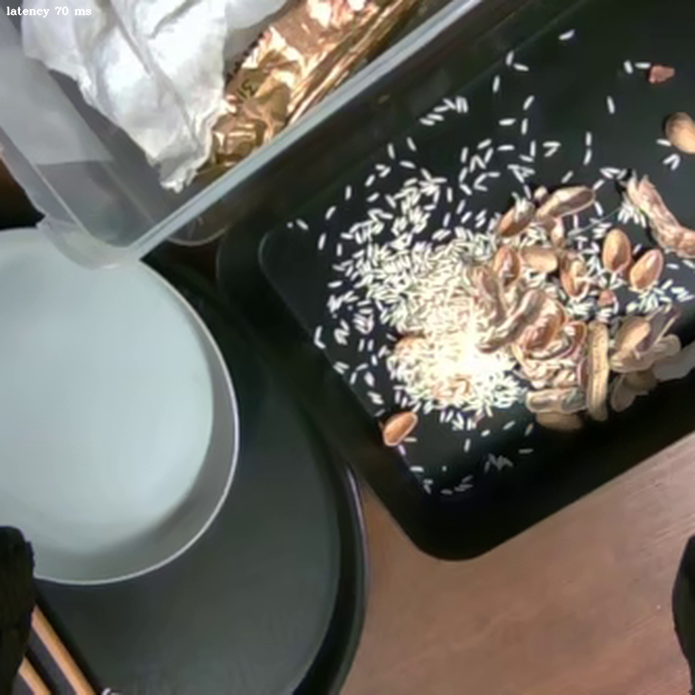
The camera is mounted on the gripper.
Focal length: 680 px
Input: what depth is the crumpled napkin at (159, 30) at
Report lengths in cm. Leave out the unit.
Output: 26.6
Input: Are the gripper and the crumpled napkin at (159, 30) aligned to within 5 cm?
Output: No.
